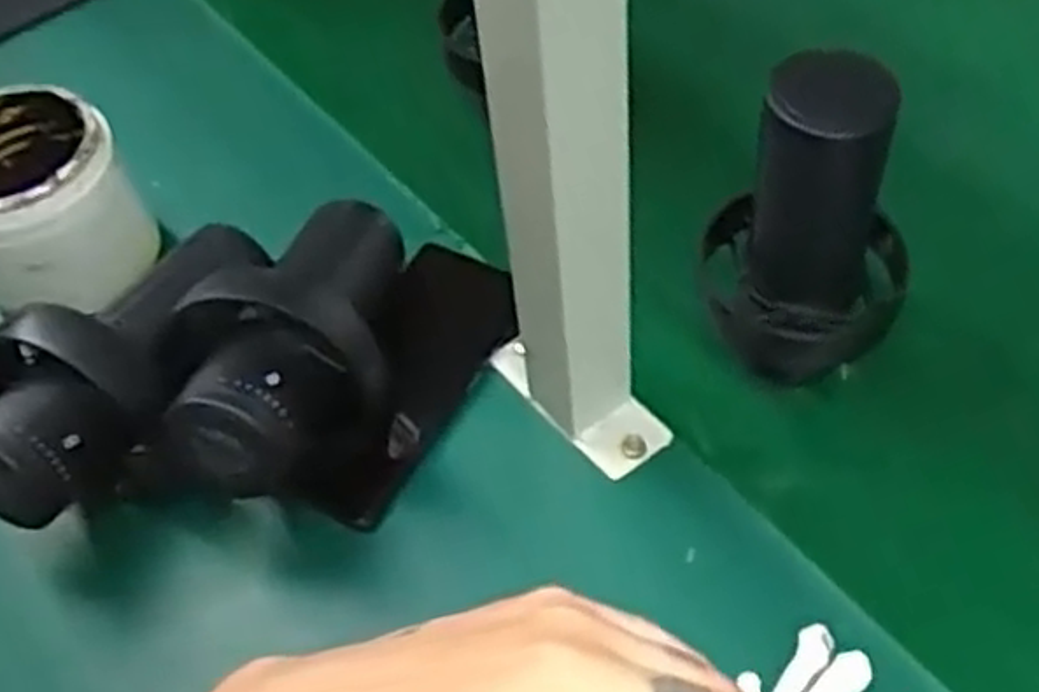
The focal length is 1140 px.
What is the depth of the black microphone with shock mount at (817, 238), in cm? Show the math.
Endpoints: (804, 51), (804, 383)
Real size: about 15.4 cm
Size in pixels = 383 - 51 = 332 px
Depth = focal length * real size / size in pixels = 1140 * 15.4 / 332 = 52.9 cm
